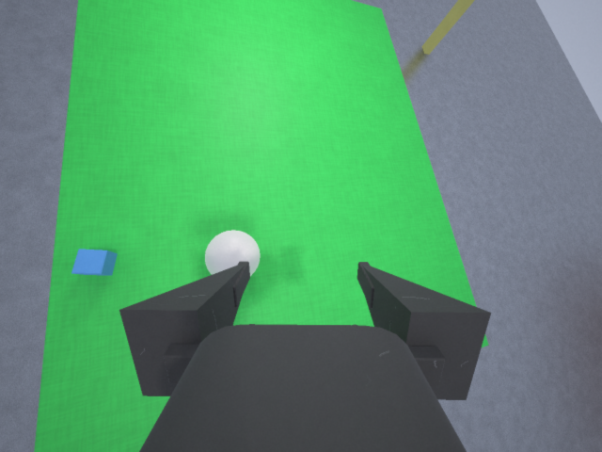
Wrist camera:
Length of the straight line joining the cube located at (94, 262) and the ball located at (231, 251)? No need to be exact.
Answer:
~15 cm
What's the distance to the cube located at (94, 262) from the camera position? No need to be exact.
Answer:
~25 cm
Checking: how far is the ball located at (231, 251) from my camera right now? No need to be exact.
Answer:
~25 cm
